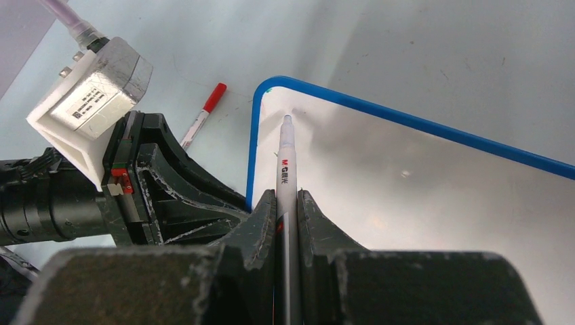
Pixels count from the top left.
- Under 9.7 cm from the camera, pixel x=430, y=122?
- no
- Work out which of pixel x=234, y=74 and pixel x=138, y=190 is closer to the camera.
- pixel x=138, y=190
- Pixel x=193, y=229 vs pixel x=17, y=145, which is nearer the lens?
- pixel x=193, y=229
